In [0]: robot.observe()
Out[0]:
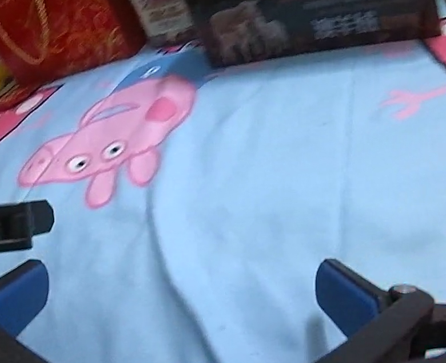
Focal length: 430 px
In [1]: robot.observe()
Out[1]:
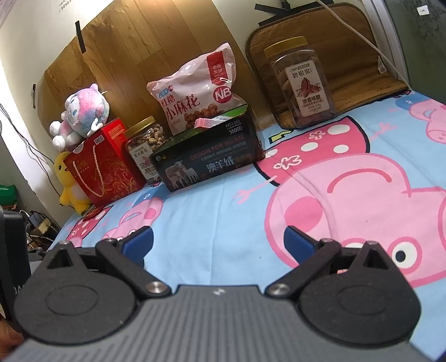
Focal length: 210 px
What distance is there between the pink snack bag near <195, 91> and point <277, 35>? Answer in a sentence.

A straight line from the pink snack bag near <195, 91> to point <277, 35> would be 25.3 centimeters long.

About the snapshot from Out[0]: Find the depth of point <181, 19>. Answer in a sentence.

Point <181, 19> is at a depth of 44.6 centimeters.

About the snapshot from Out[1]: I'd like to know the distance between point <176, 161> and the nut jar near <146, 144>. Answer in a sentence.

The distance from point <176, 161> to the nut jar near <146, 144> is 14.4 centimeters.

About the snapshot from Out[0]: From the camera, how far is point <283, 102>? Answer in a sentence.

The estimated depth of point <283, 102> from the camera is 28.5 centimeters.

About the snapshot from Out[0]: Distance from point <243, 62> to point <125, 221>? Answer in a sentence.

The real-world distance between point <125, 221> and point <243, 62> is approximately 18.3 centimeters.

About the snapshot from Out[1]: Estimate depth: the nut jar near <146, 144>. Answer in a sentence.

From the look of it, the nut jar near <146, 144> is 47.5 centimeters from the camera.

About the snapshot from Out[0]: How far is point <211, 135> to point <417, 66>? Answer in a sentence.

From point <211, 135> to point <417, 66> it is 15.0 centimeters.

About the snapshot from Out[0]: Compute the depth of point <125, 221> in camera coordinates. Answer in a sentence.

The photo places point <125, 221> at a depth of 24.6 centimeters.

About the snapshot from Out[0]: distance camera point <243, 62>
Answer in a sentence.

The camera is separated from point <243, 62> by 35.6 centimeters.

